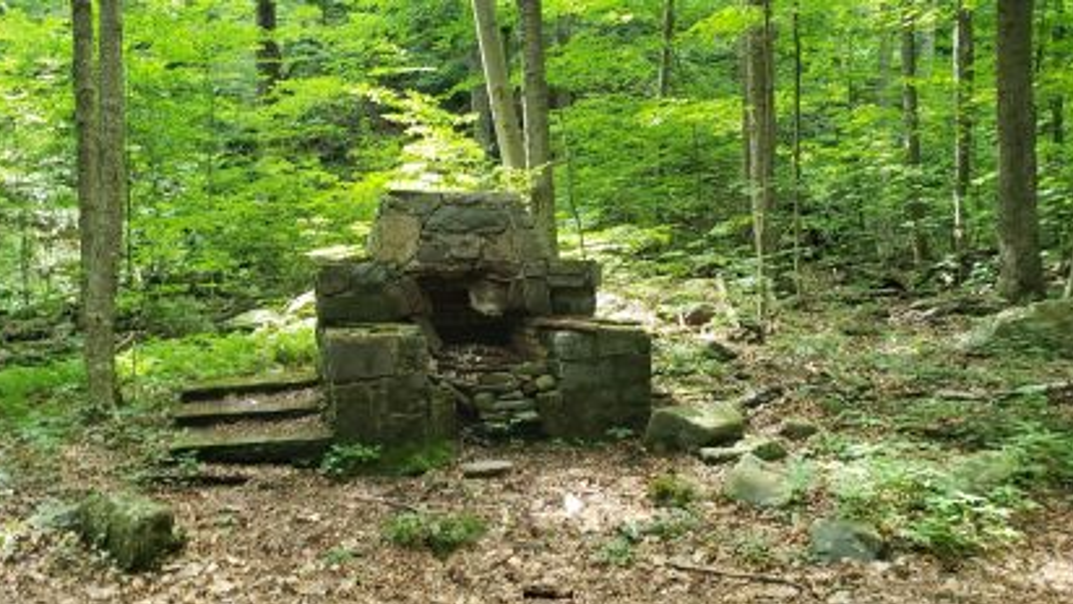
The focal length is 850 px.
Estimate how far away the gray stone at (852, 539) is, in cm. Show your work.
Endpoints: (809, 541), (884, 543)
Physical size ≈ 38.4 cm
Apparent size = sqrt((884 - 809)^2 + (543 - 541)^2) = 75 px
Distance = focal length * physical size / apparent size = 850 * 38.4 / 75 = 435.2 cm
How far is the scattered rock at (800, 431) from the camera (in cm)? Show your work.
Endpoints: (778, 430), (818, 430)
Physical size ≈ 29.4 cm
Apparent size = 818 - 778 = 40 px
Distance = focal length * physical size / apparent size = 850 * 29.4 / 40 = 624.8 cm
